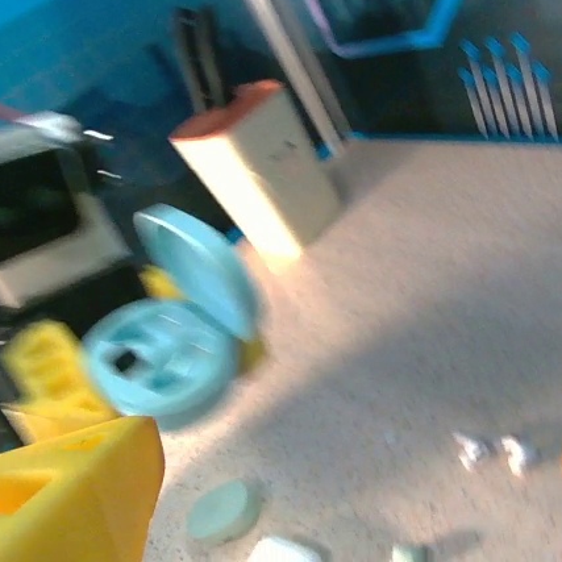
Operator: What is the depth value of the lid located at (199, 258)? Measure in metres. No need to be exact.
Robot: 0.15 m.
Operator: If you want to line up with the lid located at (199, 258), is it a left or a right move?
Robot: Left.
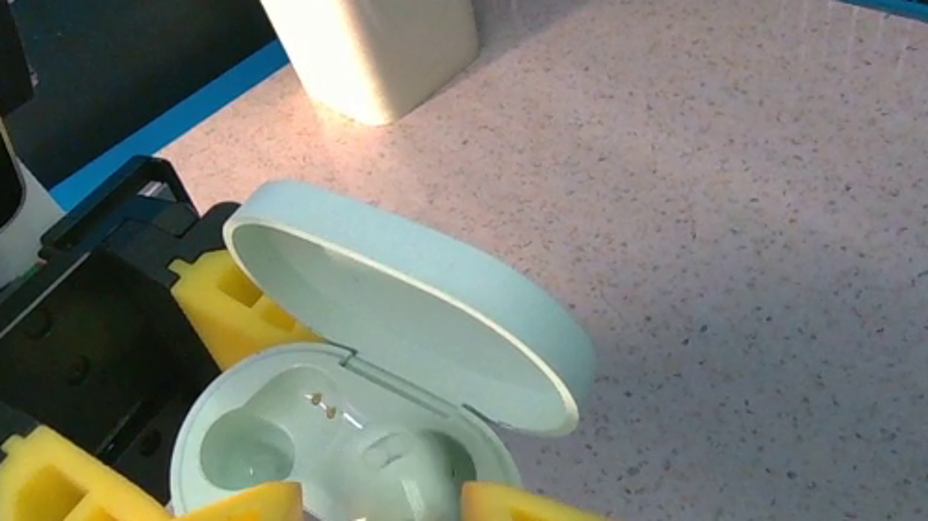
Operator: What is the depth value of the charging case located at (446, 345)? Measure in metres. No need to be exact.
Robot: 0.11 m.
Operator: If you want to line up with the charging case, is it a left or a right move?
Robot: Right.
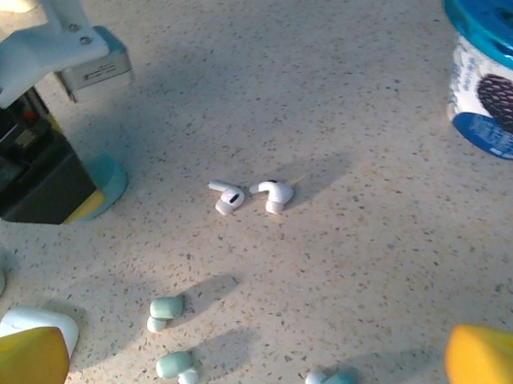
Operator: What is the depth value of the blue-lidded cup located at (502, 11)? Measure in metres. No need to be exact.
Robot: 0.18 m.
Operator: If you want to line up with the blue-lidded cup located at (502, 11), is it a left or a right move?
Robot: Right.
